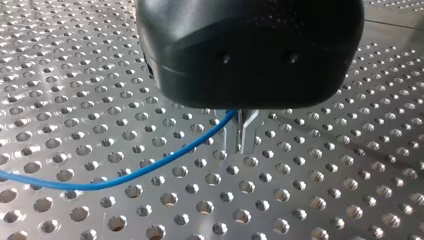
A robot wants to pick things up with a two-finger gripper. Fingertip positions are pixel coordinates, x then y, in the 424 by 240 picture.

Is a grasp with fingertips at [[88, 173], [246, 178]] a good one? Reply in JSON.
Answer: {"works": true}

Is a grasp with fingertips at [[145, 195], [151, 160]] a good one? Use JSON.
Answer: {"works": true}

